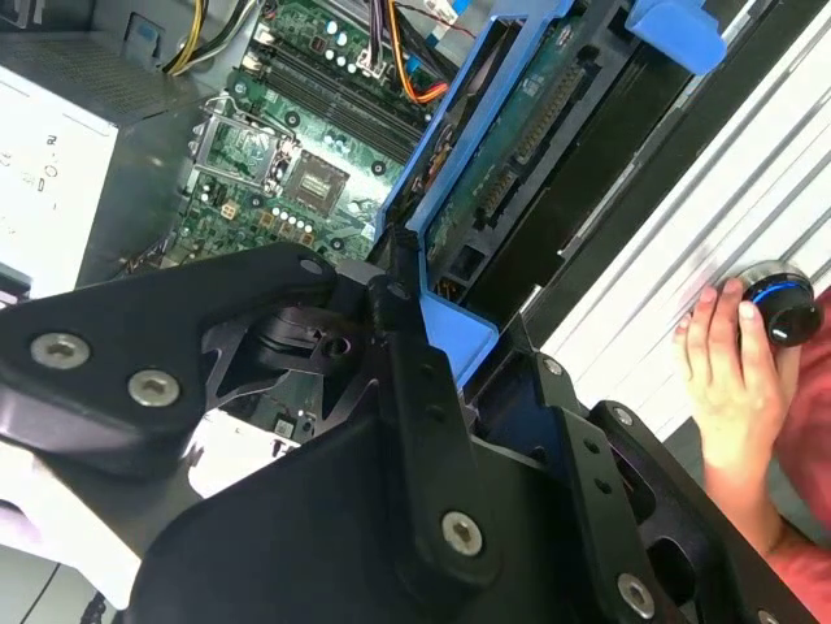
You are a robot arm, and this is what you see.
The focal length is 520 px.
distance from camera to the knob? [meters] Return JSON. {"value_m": 0.433}
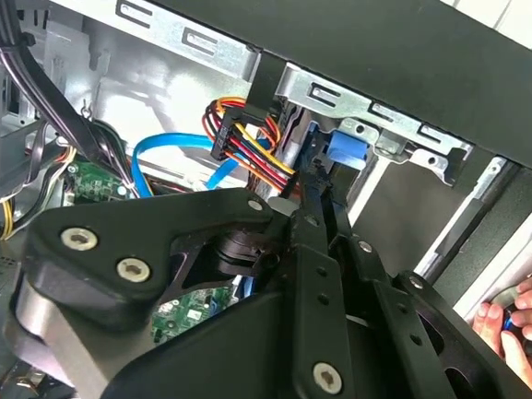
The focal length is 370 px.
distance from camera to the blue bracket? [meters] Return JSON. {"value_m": 0.157}
